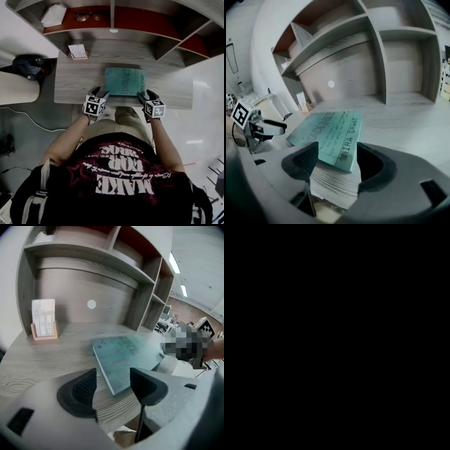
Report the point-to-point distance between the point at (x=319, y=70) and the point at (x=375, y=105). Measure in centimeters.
I'd say 39.6 cm.

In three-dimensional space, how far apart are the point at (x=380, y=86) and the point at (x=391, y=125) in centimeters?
~24.3 cm

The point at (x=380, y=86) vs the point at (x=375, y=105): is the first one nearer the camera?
no

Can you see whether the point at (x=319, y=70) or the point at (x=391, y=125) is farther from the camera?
The more distant is the point at (x=319, y=70).

